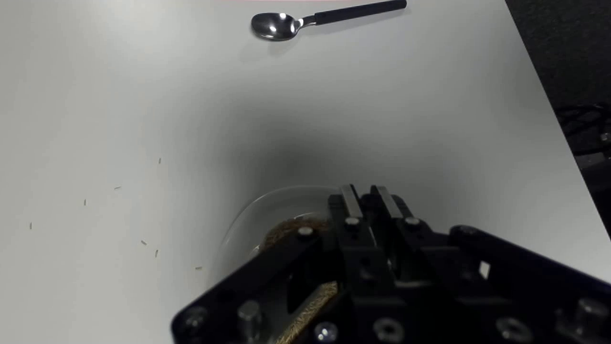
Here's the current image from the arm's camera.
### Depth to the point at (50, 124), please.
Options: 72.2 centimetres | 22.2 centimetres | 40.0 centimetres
40.0 centimetres

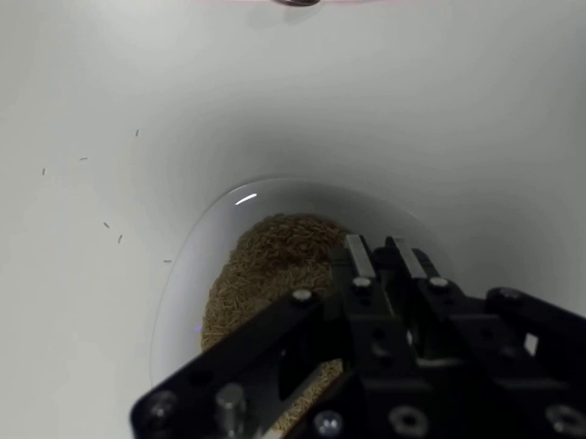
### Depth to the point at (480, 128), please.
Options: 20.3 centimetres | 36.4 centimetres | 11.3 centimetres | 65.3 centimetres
36.4 centimetres

